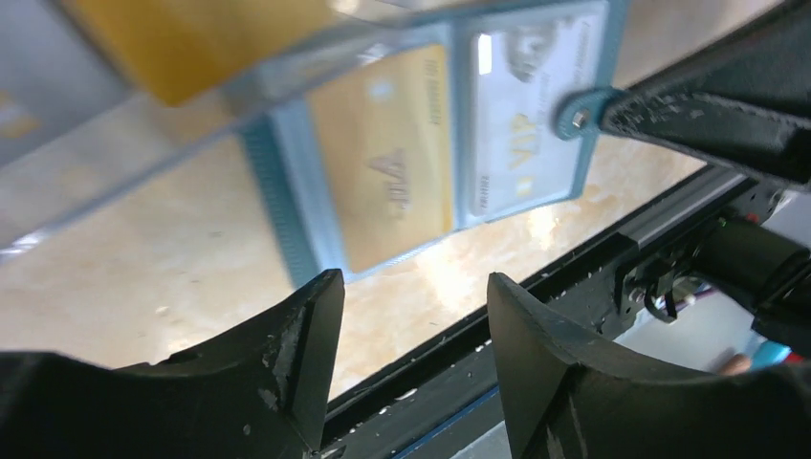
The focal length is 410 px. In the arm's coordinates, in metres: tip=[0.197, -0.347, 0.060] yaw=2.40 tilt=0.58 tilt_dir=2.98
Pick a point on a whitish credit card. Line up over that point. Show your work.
Whitish credit card: at (536, 59)
Where the gripper would land: (369, 233)
Error right in the picture ~ 0.076 m
Error up in the picture ~ 0.065 m
Picture right, in the arm's axes = (cos(yaw), sin(yaw)) = (cos(2.40), sin(2.40)) = (-0.737, 0.675)
Picture up, in the arm's axes = (-sin(yaw), cos(yaw)) = (-0.675, -0.737)
Move = error right * picture right + error up * picture up = 0.076 * (-0.737, 0.675) + 0.065 * (-0.675, -0.737) = (-0.100, 0.003) m
Target = tip + move = (0.197, -0.347) + (-0.100, 0.003) = (0.097, -0.344) m
Distance to move = sqrt((-0.100)**2 + 0.003**2) = 0.100 m
Lined up before moving (within 0.02 m)? 0.100 >= 0.02, so no
